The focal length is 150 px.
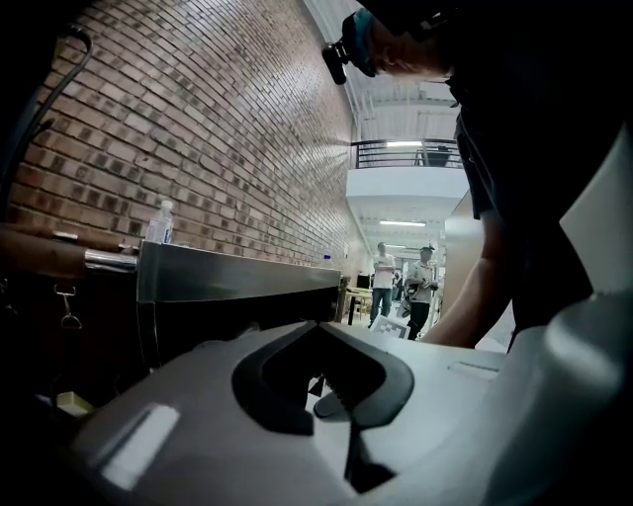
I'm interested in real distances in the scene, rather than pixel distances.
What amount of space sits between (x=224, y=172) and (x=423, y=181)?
301.5cm

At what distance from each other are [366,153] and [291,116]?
256.0cm

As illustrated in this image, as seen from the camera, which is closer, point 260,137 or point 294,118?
point 260,137

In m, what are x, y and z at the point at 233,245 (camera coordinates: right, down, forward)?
(-0.445, -0.031, 0.742)

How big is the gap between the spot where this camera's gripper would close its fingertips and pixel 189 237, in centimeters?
69.5

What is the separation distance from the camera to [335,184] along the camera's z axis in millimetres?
2186

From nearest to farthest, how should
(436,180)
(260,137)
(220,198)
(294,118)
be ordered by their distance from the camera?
(220,198) < (260,137) < (294,118) < (436,180)

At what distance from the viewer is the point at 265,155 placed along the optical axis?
0.864 meters

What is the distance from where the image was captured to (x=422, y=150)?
2.389 m

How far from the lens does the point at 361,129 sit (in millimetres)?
3685

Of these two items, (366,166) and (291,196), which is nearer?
(291,196)

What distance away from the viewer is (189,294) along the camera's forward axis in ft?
0.570

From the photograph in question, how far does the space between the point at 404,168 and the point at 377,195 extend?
77.6 centimetres

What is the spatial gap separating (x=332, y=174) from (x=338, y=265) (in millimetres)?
1532

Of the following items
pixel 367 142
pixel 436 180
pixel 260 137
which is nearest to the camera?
pixel 260 137

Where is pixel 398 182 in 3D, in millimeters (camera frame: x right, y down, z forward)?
(1497, -1276, 2411)

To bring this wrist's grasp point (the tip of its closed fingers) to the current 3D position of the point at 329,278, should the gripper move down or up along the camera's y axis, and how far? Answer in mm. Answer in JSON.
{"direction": "down", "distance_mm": 66}

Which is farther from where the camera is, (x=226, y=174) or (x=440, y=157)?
(x=440, y=157)

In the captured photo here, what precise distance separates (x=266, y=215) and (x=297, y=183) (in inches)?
19.52

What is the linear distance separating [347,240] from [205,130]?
2.934 meters

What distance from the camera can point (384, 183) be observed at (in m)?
2.511

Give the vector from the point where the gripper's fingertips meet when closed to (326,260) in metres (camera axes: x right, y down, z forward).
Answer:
(0.044, -0.007, 0.657)

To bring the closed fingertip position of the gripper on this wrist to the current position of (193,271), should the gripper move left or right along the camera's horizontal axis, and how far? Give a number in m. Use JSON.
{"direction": "left", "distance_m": 0.187}

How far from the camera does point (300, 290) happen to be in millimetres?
444

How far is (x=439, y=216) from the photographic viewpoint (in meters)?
2.800

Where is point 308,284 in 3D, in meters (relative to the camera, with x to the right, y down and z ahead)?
(-0.029, 0.108, 0.485)

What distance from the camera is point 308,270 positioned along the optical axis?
18.72 inches
